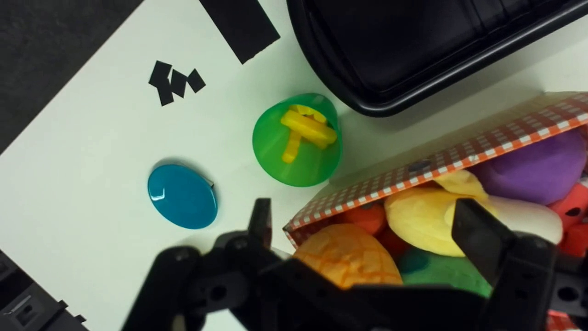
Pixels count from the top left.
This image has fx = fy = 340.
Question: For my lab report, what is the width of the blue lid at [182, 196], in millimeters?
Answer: To grasp the blue lid at [182, 196], the gripper must open about 99 mm.

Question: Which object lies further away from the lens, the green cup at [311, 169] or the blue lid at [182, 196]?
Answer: Ranking the green cup at [311, 169] and the blue lid at [182, 196] by depth, the farther comes out as the blue lid.

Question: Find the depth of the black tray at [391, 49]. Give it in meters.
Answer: The z-distance from the camera to the black tray at [391, 49] is 0.303 m.

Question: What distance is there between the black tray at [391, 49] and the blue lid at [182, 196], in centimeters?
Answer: The black tray at [391, 49] and the blue lid at [182, 196] sit about 30.8 cm from each other.

